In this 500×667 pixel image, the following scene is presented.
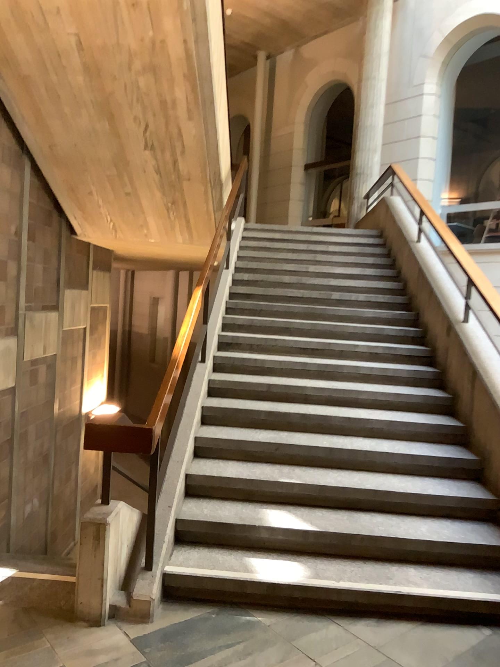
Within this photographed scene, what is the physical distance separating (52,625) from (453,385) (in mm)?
3203

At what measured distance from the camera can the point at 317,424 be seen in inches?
159

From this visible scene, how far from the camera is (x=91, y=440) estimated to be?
2.61 meters

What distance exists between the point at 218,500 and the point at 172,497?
1.09 feet

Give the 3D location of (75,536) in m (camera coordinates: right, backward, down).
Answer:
(-0.82, -2.64, 1.00)

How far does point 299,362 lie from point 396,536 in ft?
6.07

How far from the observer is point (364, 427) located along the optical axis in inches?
159

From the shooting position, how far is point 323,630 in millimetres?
2691

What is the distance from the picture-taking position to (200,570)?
2885 millimetres

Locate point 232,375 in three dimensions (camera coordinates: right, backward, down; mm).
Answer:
(-141, -4543, 400)

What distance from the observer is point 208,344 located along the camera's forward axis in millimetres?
4211

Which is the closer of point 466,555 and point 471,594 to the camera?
point 471,594

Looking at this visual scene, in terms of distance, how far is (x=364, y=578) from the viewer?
2912 millimetres

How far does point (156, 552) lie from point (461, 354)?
2.66 m

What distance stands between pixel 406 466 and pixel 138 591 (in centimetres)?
191

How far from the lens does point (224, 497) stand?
11.3 ft

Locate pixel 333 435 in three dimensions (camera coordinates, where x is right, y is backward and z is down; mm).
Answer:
(602, -3975, 778)

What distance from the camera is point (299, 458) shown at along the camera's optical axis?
376 centimetres

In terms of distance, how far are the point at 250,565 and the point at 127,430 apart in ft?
3.52
